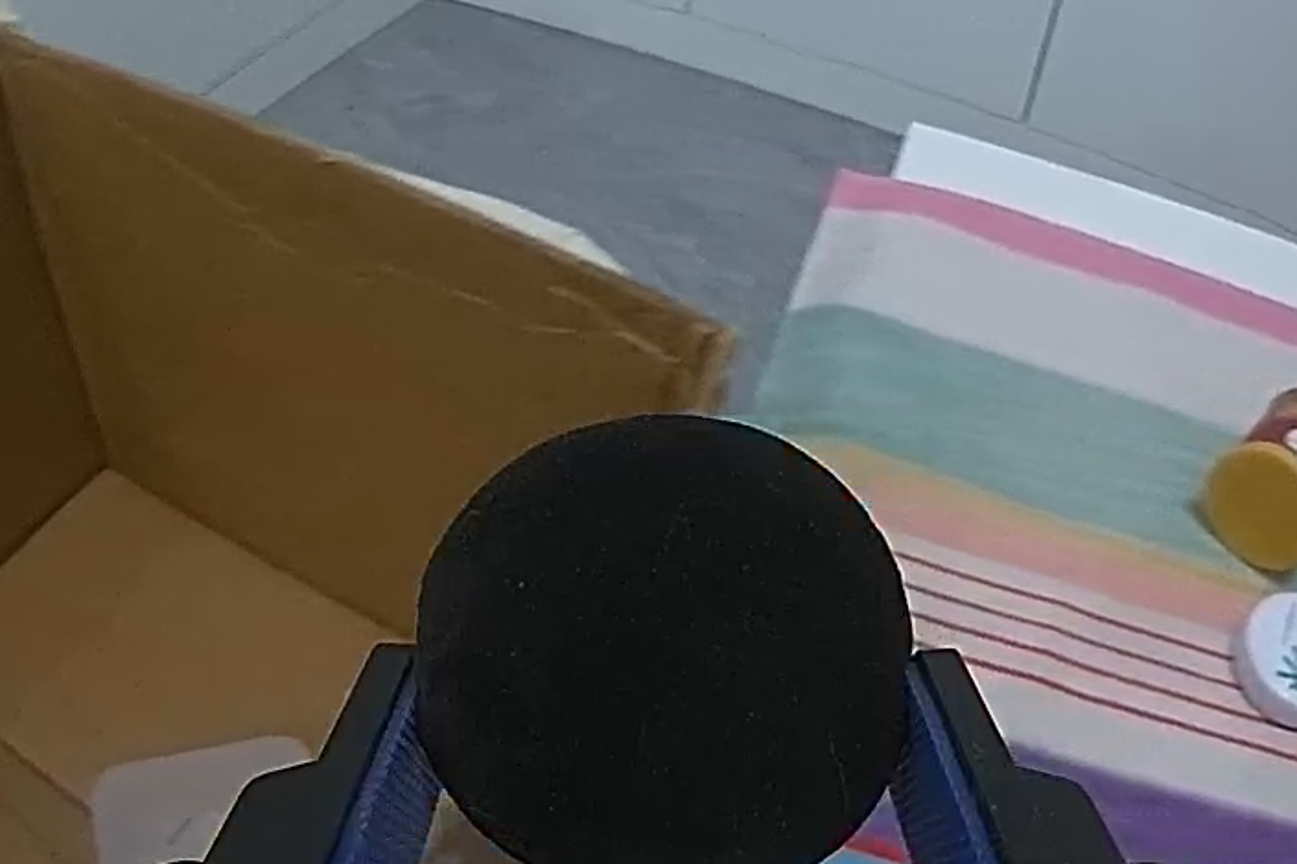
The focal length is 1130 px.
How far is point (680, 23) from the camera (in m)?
1.489
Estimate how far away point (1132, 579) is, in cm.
41.8
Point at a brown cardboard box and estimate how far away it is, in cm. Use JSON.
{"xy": [45, 437], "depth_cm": 41.7}
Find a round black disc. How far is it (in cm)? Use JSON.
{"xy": [660, 621], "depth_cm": 10.9}
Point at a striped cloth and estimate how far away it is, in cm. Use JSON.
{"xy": [1028, 396], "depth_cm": 48.5}
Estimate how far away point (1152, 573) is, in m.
0.421
